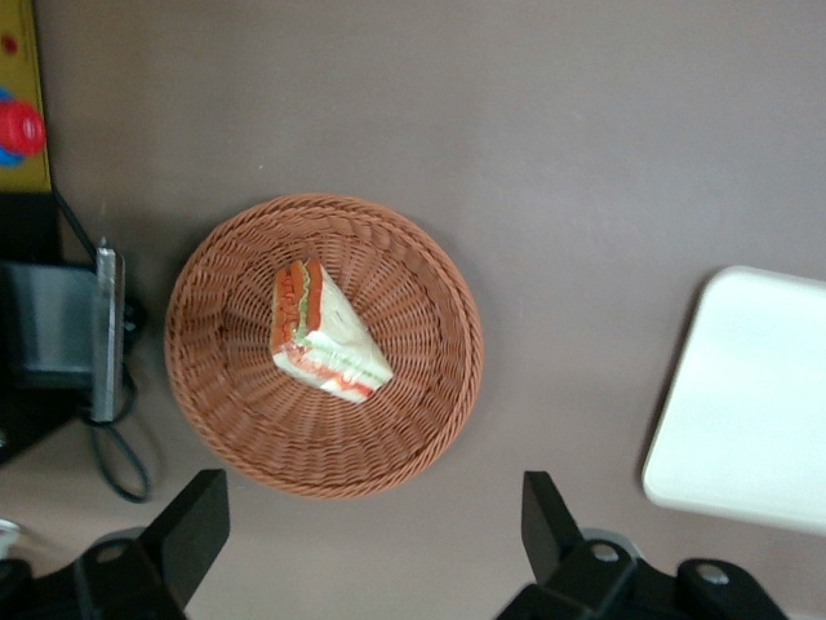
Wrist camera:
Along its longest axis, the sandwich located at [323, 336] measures 14.9 centimeters.
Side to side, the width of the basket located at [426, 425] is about 29.2 centimeters.
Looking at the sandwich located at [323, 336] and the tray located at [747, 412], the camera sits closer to the sandwich.
